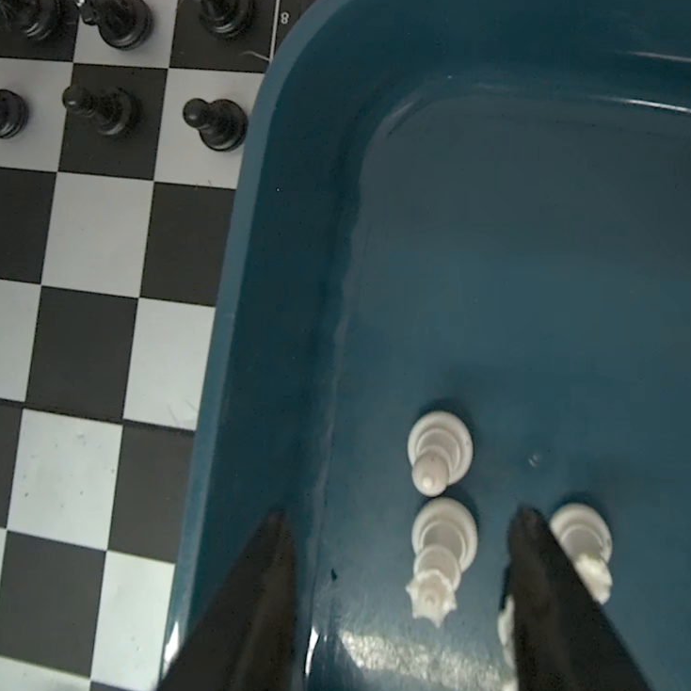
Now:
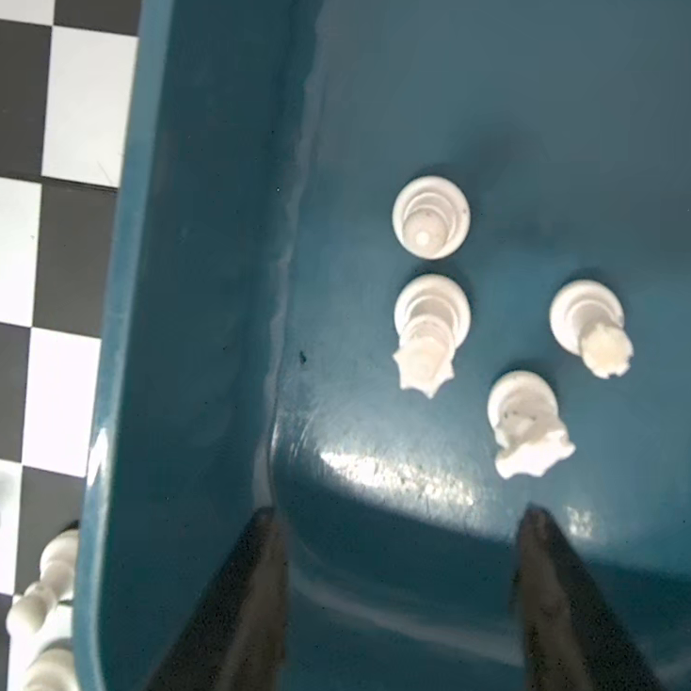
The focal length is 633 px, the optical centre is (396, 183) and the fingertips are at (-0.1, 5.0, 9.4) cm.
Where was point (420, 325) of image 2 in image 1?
[430, 554]
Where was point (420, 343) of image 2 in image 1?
[428, 574]
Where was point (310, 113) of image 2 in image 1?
[338, 362]
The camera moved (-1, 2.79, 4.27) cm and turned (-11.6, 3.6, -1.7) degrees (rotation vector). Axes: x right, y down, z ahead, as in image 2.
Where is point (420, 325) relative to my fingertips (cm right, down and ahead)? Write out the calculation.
Match in image 1: (430, 554)
Lens distortion: small, but non-square pixels can throw off triangulation
Depth by eye ≈ 14.4 cm
Right of the camera ≈ 0.6 cm
Down from the camera ≈ 3.0 cm
From the fingertips = (right, down, depth) - fingertips = (0.6, 3.0, 14.4) - (-0.1, 5.0, 9.4) = (0.7, -2.0, 5.0) cm
Between the fingers? no
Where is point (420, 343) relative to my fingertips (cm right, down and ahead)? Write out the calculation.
Match in image 1: (428, 574)
Lens distortion: small, but non-square pixels can throw off triangulation
Depth by eye ≈ 13.4 cm
Right of the camera ≈ 0.5 cm
Down from the camera ≈ 3.2 cm
From the fingertips = (right, down, depth) - fingertips = (0.5, 3.2, 13.4) - (-0.1, 5.0, 9.4) = (0.6, -1.8, 4.0) cm
Between the fingers? no
